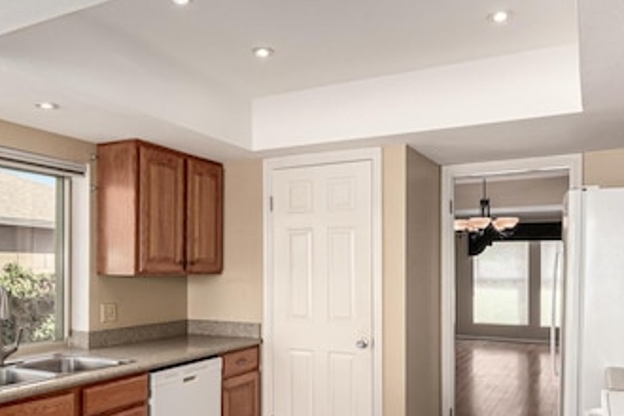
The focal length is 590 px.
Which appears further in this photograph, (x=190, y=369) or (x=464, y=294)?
(x=464, y=294)

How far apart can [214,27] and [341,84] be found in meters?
0.98

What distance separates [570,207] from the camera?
9.13ft

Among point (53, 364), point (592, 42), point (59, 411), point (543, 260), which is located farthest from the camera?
point (543, 260)

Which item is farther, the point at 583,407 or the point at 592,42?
the point at 583,407

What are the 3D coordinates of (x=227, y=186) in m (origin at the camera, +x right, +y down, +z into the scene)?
(-0.59, -0.14, 4.09)

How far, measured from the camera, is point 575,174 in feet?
12.0

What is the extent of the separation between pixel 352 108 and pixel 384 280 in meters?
1.01

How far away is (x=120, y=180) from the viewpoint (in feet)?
11.0

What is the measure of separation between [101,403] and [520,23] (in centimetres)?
245

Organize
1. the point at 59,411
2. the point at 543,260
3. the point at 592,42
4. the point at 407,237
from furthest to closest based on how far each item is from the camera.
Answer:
the point at 543,260
the point at 407,237
the point at 59,411
the point at 592,42

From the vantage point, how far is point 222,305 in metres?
4.01

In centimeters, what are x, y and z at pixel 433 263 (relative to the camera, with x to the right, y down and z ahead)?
(85, 40, 410)

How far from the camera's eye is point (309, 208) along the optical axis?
3.77 metres

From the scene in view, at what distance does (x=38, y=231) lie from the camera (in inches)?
128

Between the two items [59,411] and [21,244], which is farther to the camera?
[21,244]

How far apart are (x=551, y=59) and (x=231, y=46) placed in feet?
4.90

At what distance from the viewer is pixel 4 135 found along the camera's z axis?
291 centimetres

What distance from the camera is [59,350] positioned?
10.3 feet

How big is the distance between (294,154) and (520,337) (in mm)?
8471

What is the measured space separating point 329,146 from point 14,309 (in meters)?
1.96

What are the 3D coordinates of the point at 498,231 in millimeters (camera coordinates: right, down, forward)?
(2892, 403, 9268)

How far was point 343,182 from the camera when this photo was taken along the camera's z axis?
12.0 feet
